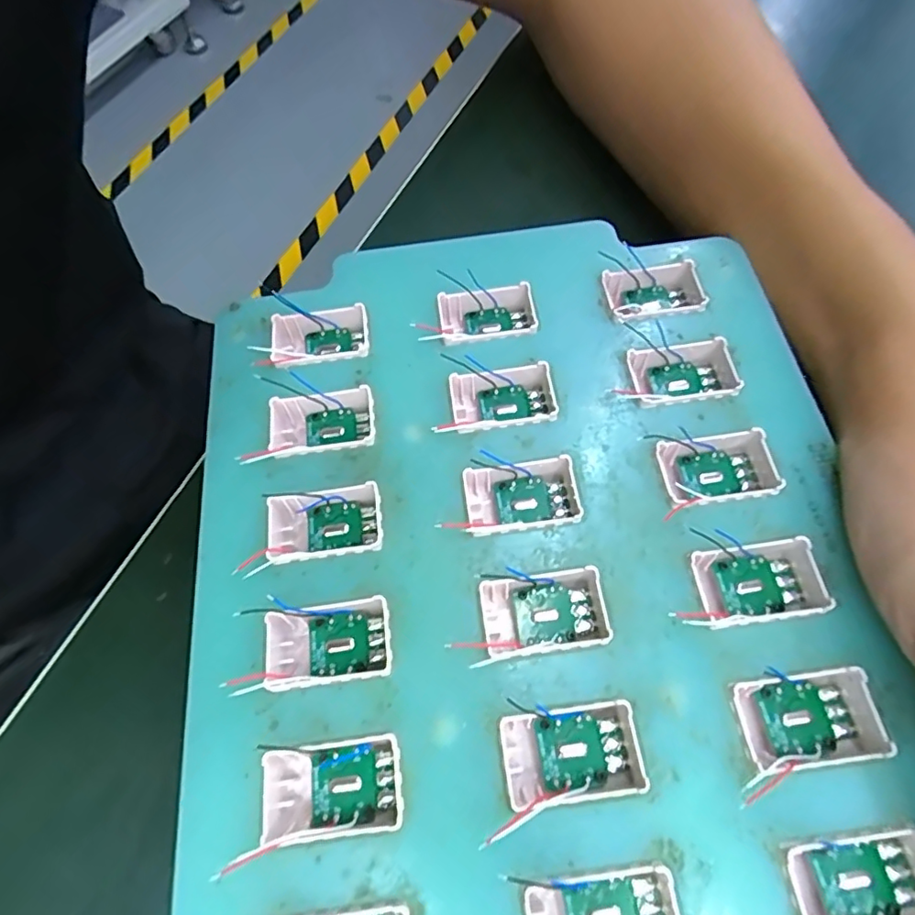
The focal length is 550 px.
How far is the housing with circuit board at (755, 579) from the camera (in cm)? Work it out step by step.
Endpoints: (698, 593), (821, 575)
True size ≈ 3.2 cm
Apparent size = √((821 − 698)² + (593 − 575)²) = 124 px
Distance = focal length × true size / apparent size = 550 × 3.2 / 124 = 14.2 cm
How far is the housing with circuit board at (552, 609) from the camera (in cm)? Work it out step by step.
Endpoints: (481, 622), (604, 601)
True size ≈ 3.3 cm
Apparent size = √((604 − 481)² + (622 − 601)²) = 125 px
Distance = focal length × true size / apparent size = 550 × 3.3 / 125 = 14.5 cm
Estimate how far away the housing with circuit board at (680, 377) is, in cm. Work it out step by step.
Endpoints: (630, 380), (734, 365)
True size ≈ 3.2 cm
Apparent size = √((734 − 630)² + (380 − 365)²) = 105 px
Distance = focal length × true size / apparent size = 550 × 3.2 / 105 = 16.8 cm
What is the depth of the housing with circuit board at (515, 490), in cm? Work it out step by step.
Endpoints: (465, 503), (577, 488)
True size ≈ 3.2 cm
Apparent size = √((577 − 465)² + (503 − 488)²) = 113 px
Distance = focal length × true size / apparent size = 550 × 3.2 / 113 = 15.6 cm
